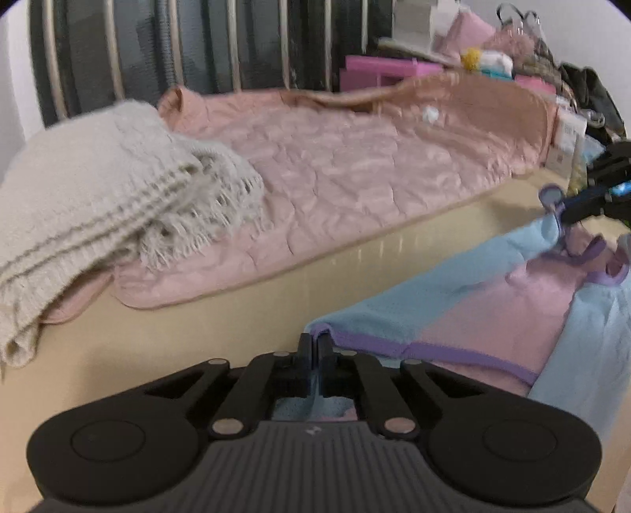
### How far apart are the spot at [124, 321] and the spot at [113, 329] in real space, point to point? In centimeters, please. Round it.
1

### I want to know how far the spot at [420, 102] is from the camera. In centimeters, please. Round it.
54

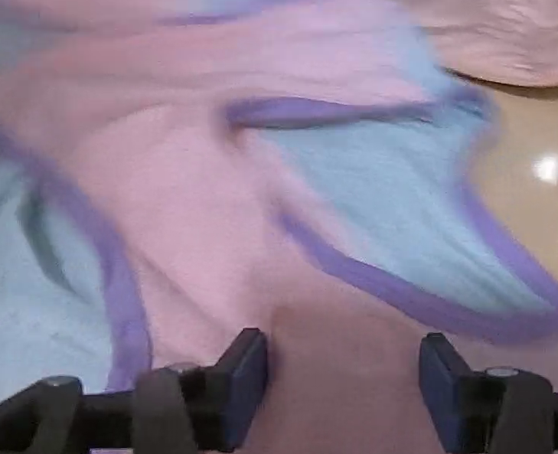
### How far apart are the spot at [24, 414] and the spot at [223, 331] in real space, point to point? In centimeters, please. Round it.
9

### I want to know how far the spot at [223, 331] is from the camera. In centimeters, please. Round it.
16

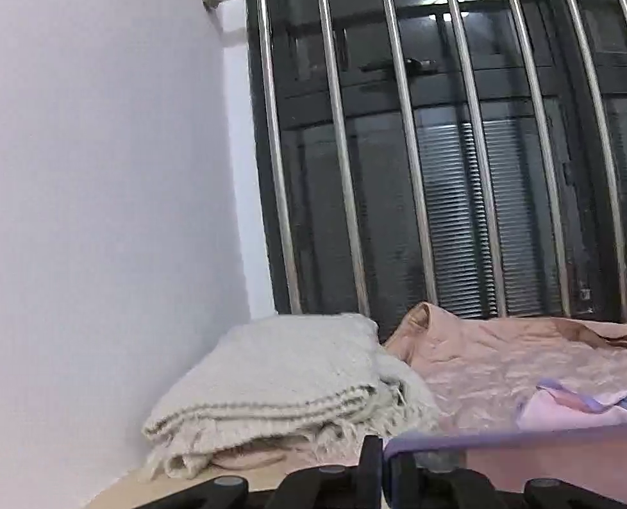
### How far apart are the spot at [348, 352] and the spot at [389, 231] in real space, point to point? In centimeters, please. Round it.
44

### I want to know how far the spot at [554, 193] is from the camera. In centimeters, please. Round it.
84

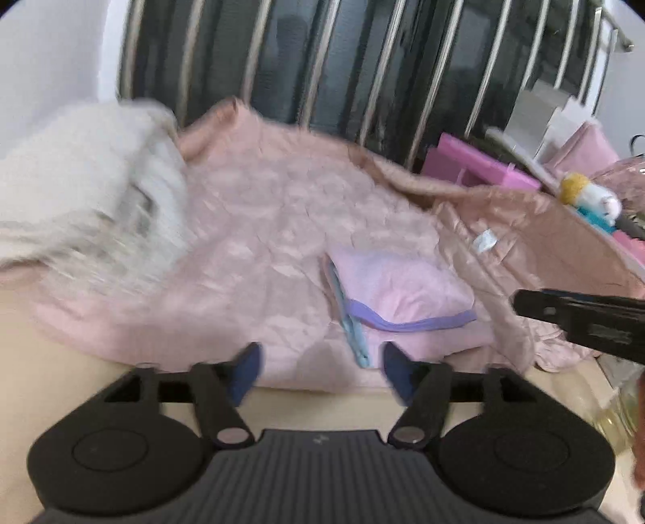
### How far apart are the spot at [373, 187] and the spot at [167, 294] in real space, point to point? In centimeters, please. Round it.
42

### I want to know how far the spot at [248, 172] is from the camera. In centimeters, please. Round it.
47

